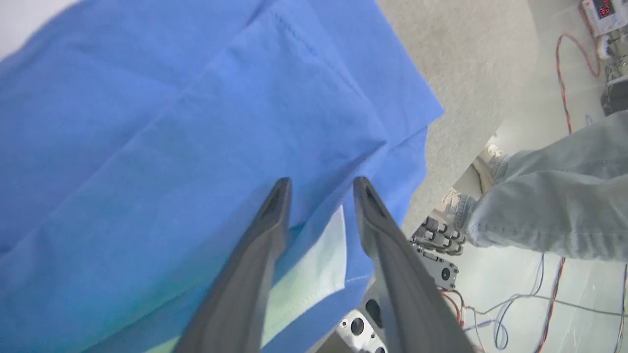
sensor-to-pixel 510,73 distance (cm): 24.5
pixel 474,93 camera range (cm): 21.7
spatial distance pixel 475,72 to pixel 474,93 (cm): 2.0
depth to pixel 475,72 (cm): 21.8
camera-to-pixel 496,99 distance (cm): 23.3
depth reading for pixel 461,46 (cm): 21.0
pixel 481,112 camera distance (cm): 22.1
pixel 494,51 range from camera (cm): 23.2
